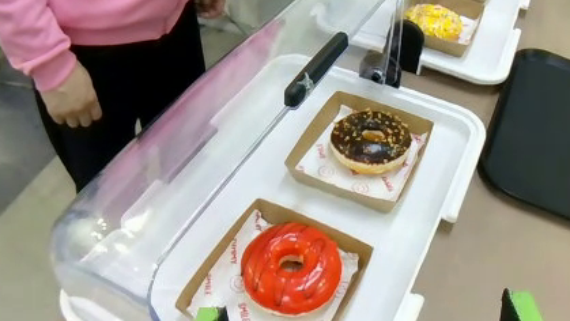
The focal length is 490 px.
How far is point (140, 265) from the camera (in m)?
0.283
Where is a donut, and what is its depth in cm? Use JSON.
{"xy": [290, 264], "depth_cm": 45.4}
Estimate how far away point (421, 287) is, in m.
0.471
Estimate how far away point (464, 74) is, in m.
0.678
